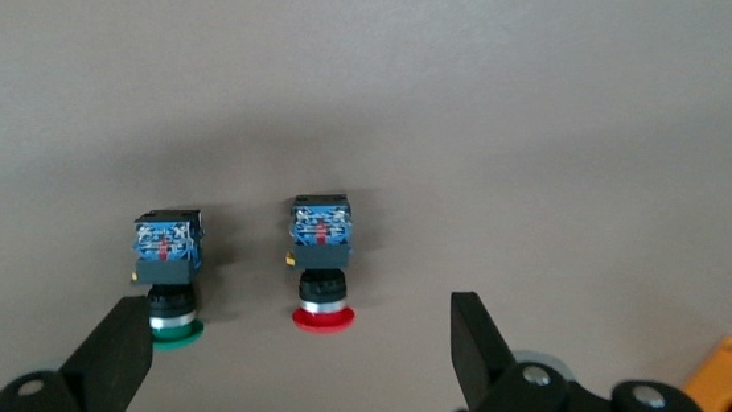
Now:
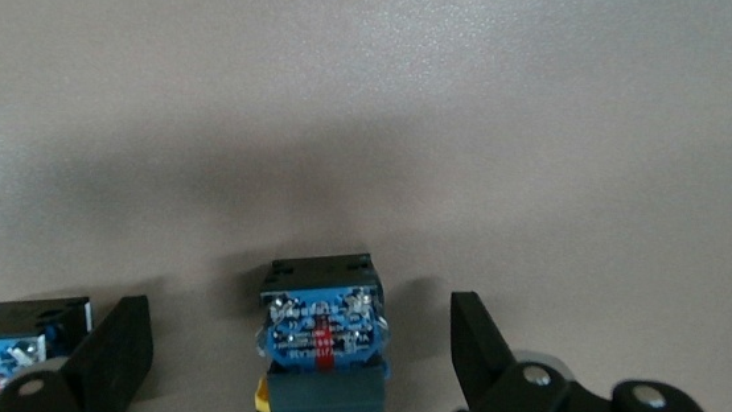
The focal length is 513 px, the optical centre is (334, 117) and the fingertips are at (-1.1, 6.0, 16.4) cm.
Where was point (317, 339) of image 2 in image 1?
[318, 229]
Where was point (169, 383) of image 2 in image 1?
[239, 255]
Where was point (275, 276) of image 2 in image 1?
[298, 201]
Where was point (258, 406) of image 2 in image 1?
[288, 261]
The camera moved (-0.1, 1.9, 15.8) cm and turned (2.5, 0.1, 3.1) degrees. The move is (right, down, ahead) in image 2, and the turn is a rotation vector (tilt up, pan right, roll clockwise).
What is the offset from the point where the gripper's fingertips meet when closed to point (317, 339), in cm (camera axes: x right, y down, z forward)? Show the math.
In image 1: (318, 229)
Lens distortion: small
Without the rotation = (318, 229) rotated by (-2.5, -0.1, -3.1) degrees = (324, 253)
Parallax in y = 253 - 339 = -86 px
Pixels from centre = 253 - 117 = 136 px
Depth = (focal length * move down - pixels from centre * move ahead) / parallax = (513 * 1.9 - 136 * 15.8) / (-86) = (974.7 - 2148.8) / (-86) = -1174.1 / (-86) = 13.7 cm
Right of the camera = (x - centre x) * depth / focal length = (317 - 334) * 13.7 / 513 = -0.5 cm
Down from the camera = (y - centre y) * depth / focal length = (339 - 117) * 13.7 / 513 = 5.9 cm
From the fingertips = (right, down, depth) - fingertips = (-0.5, 5.9, 13.7) - (-1.1, 6.0, 16.4) = (0.6, -0.1, -2.7) cm
Would the fingertips close on that exact spot? maybe
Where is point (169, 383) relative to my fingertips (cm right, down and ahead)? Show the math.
In image 1: (239, 255)
Lens distortion: small
Without the rotation = (239, 255) rotated by (-2.5, -0.1, -3.1) degrees = (245, 284)
Parallax in y = 284 - 383 = -99 px
Pixels from centre = 284 - 117 = 167 px
Depth = (focal length * move down - pixels from centre * move ahead) / parallax = (513 * 1.9 - 167 * 15.8) / (-99) = (974.7 - 2638.6) / (-99) = -1663.9 / (-99) = 16.8 cm
Right of the camera = (x - centre x) * depth / focal length = (169 - 334) * 16.8 / 513 = -5.4 cm
Down from the camera = (y - centre y) * depth / focal length = (383 - 117) * 16.8 / 513 = 8.7 cm
From the fingertips = (right, down, depth) - fingertips = (-5.4, 8.7, 16.8) - (-1.1, 6.0, 16.4) = (-4.3, 2.7, 0.4) cm
Would the fingertips close on that exact spot? no
